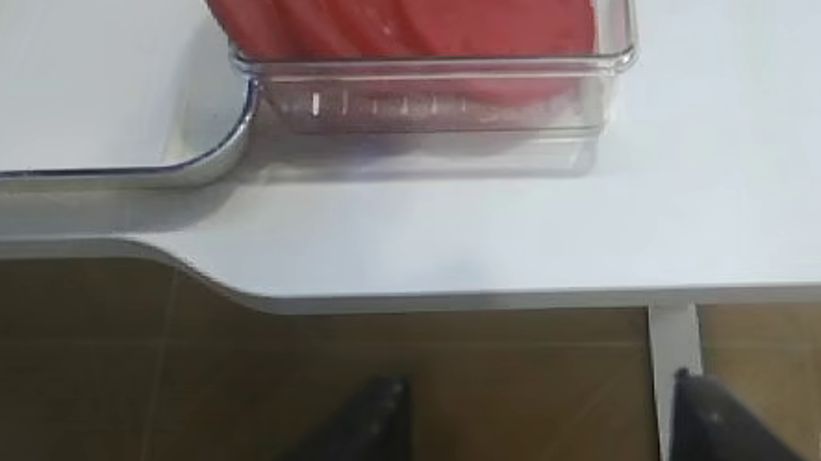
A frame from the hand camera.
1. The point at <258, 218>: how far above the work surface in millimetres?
approx. 0 millimeters
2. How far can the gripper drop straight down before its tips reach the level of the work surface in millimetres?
approx. 171 millimeters
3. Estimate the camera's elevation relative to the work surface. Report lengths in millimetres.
approx. 293 millimeters
